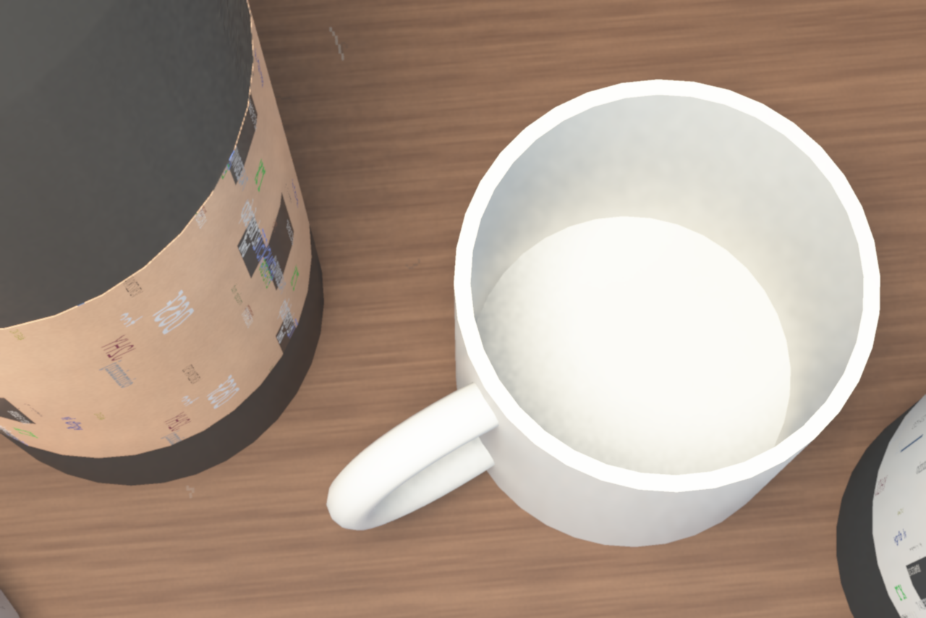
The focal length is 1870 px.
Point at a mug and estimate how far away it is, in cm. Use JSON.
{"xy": [639, 320], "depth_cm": 43.9}
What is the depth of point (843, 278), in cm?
37.3
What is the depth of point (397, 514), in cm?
40.2
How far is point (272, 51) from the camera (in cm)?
46.0
